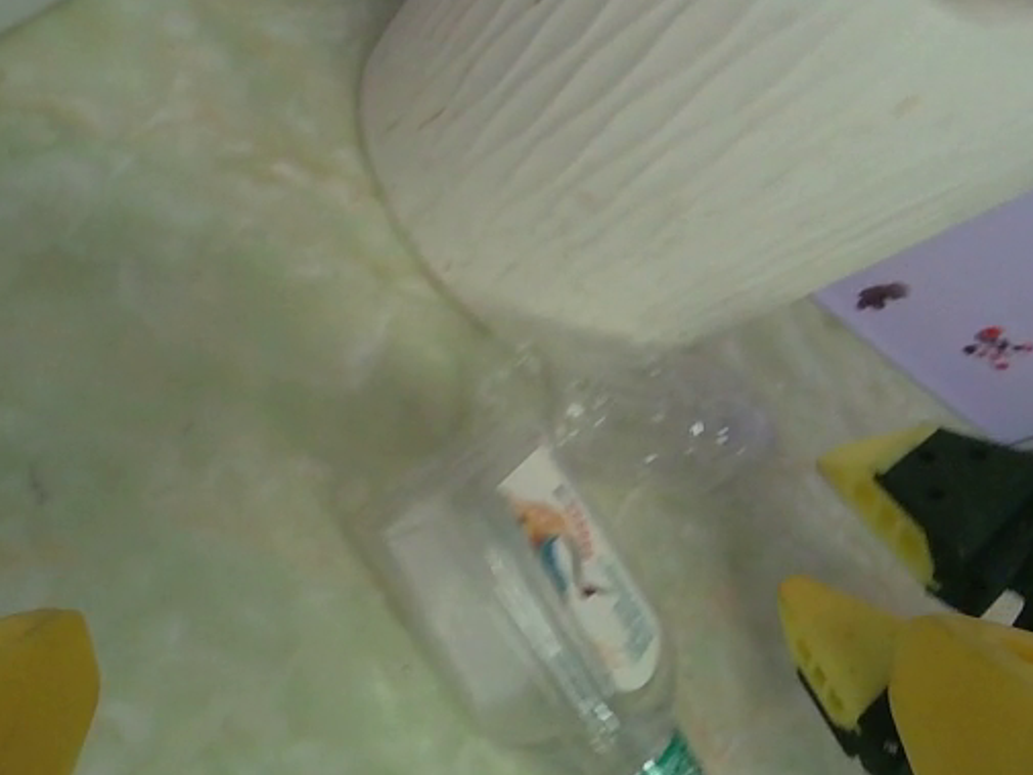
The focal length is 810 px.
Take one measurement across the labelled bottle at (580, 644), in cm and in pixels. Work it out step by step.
True size: about 6.7 cm
Edge pixels: (471, 713), (648, 603)
Size in pixels = sqrt((648 - 471)^2 + (713 - 603)^2) = 208 px
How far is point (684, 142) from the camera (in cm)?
26.4
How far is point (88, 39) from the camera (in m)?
0.287
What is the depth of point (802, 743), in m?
0.374
